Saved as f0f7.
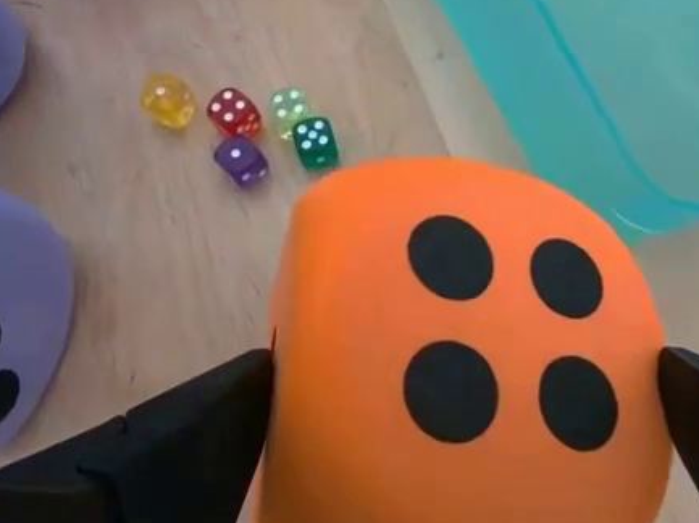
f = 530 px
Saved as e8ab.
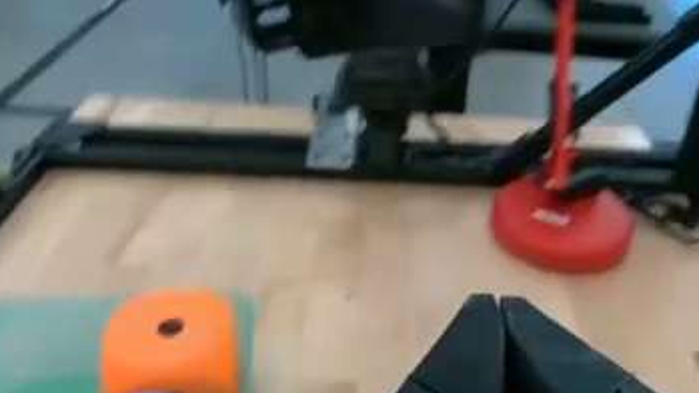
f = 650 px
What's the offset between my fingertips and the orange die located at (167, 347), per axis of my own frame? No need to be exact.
7 inches left, 6 inches down, 10 inches forward.
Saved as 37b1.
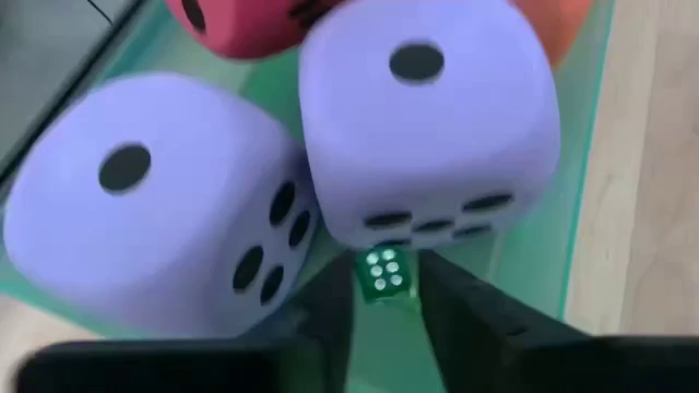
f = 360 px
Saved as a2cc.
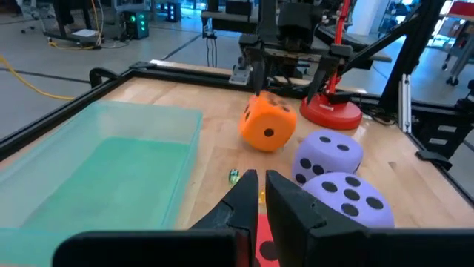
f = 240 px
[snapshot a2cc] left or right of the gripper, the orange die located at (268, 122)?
Right.
